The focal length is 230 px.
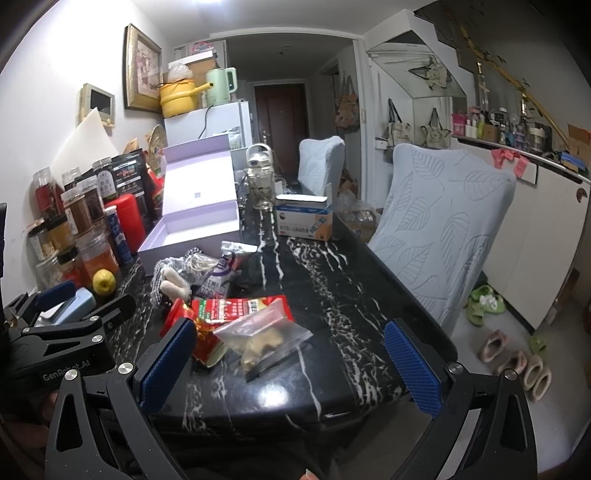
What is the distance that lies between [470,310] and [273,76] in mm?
4182

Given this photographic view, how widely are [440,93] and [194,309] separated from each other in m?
2.982

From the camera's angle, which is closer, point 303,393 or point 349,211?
point 303,393

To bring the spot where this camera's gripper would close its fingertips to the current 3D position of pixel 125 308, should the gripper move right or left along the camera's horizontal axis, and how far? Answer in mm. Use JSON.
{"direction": "left", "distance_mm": 122}

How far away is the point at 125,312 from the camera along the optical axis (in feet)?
0.426

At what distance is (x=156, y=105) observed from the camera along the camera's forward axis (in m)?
0.959

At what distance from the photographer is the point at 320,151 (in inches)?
36.97

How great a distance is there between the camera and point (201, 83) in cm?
104.6

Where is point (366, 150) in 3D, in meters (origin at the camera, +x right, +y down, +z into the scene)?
(0.733, -0.979, 1.959)

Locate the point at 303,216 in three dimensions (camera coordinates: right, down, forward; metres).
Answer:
(0.027, -0.074, 0.469)

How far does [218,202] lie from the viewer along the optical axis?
1.958 feet

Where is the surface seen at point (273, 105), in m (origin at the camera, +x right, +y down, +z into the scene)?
(-0.314, -2.621, 3.452)

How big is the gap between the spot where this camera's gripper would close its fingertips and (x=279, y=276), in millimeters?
252

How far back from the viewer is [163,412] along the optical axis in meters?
0.168

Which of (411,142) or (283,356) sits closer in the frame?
(283,356)

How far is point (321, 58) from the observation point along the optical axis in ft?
6.966

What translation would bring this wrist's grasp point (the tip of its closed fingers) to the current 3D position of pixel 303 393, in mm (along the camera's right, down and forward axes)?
(11, 105, 67)

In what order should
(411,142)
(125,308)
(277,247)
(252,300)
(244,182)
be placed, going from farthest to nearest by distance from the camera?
1. (411,142)
2. (244,182)
3. (277,247)
4. (252,300)
5. (125,308)

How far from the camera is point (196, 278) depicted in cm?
32.8

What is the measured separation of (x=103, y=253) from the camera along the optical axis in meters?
0.366

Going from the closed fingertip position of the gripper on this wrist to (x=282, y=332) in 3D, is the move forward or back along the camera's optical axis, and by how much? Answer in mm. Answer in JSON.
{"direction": "forward", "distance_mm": 112}

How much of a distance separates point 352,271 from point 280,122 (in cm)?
403.0

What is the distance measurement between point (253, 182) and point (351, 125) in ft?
6.521

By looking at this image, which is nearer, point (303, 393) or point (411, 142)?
point (303, 393)

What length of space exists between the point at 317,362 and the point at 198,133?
130.4cm

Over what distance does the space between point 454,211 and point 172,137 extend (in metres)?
1.383

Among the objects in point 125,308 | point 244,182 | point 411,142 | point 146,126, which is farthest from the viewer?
point 411,142
